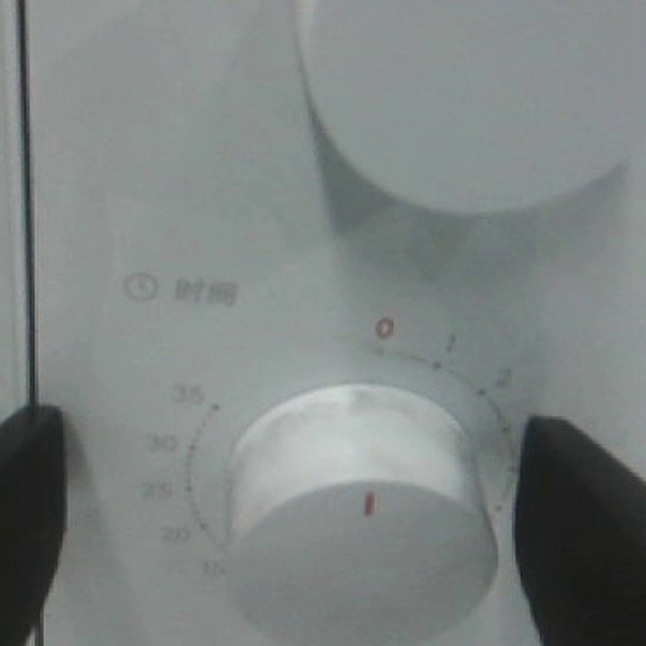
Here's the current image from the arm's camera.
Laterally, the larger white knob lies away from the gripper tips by 1.7 cm right.
